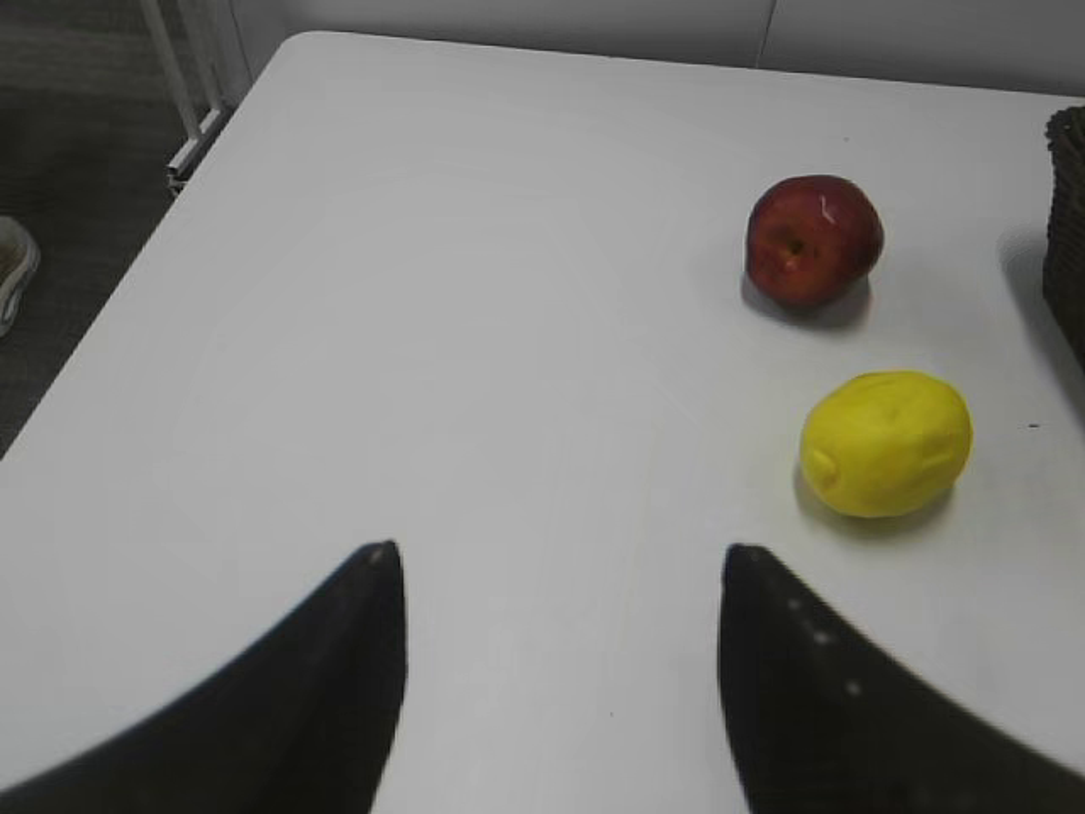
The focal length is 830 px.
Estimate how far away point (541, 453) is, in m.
0.40
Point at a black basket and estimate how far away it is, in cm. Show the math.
Position in the image: (1063, 263)
Endpoints: (1063, 111), (1063, 331)
Size in pixels = 331 − 111 = 220 px
Physical size ≈ 11.4 cm
Distance from the camera = focal length × physical size / size in pixels = 830 × 11.4 / 220 = 43.0 cm
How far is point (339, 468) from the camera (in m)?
0.39
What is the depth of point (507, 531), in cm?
37.1
